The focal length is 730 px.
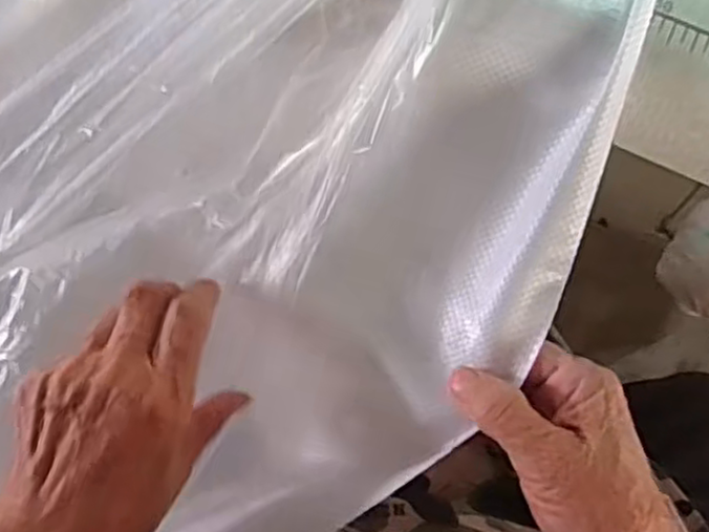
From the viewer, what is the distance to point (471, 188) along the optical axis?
32.8cm

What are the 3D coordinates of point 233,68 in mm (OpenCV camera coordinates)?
(-54, -86, 336)

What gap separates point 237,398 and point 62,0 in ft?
0.66

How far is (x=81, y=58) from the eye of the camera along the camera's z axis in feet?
1.14

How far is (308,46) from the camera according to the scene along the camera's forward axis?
33.3 centimetres

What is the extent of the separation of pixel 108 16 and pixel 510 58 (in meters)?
0.18

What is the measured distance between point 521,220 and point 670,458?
0.29m

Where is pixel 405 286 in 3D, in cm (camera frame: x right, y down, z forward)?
(2.3, 1.1, 32.8)

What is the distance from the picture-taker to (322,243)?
337mm

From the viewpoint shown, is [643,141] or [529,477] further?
[643,141]

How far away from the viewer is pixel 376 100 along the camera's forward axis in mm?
326

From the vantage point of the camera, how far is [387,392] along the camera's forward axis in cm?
32.9

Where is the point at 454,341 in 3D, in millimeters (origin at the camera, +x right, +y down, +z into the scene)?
(44, 34, 318)

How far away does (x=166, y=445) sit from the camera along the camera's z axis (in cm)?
30.3

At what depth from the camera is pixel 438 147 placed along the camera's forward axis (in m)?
0.33

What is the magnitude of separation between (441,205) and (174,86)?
130 mm

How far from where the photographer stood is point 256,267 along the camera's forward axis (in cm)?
35.3

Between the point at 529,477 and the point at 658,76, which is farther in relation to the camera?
the point at 658,76

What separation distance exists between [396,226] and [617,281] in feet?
1.87

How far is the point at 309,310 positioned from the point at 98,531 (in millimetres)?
132
